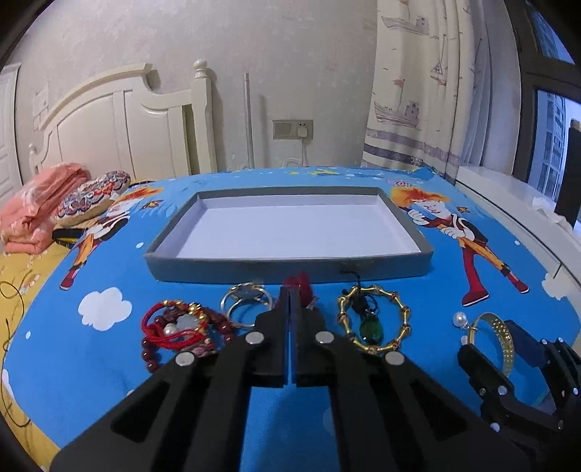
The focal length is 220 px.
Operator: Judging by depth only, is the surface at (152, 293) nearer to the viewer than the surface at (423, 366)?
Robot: no
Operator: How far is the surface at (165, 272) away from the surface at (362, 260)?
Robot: approximately 0.188 m
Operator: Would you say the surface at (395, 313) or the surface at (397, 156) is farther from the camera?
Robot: the surface at (397, 156)
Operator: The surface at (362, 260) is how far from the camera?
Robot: approximately 0.188 m
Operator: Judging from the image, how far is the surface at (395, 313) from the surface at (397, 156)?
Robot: approximately 0.635 m
